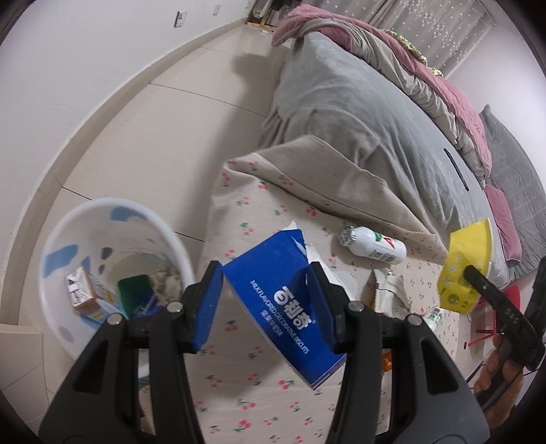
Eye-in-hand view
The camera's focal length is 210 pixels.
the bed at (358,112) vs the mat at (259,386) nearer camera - the mat
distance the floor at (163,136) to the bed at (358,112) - 612 millimetres
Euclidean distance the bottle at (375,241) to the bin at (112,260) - 398 millimetres
